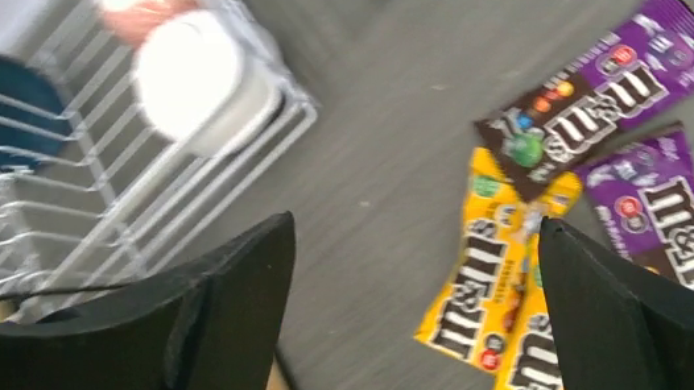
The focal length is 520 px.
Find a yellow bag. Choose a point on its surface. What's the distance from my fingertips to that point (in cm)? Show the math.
Where the fingertips would meet: pixel (413, 231), depth ≈ 14.9 cm
Yellow bag: pixel (469, 320), depth ≈ 29.5 cm
Forward = object depth - fingertip depth = 29.5 - 14.9 = 14.6 cm
Right of the fingertips ≈ 2.9 cm
Down from the fingertips ≈ 6.9 cm
Total distance = √(forward² + right² + down²) = √(14.6² + 2.9² + 6.9²) = 16.4 cm
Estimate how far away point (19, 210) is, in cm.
50.2
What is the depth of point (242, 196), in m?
0.40
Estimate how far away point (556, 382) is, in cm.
27.2
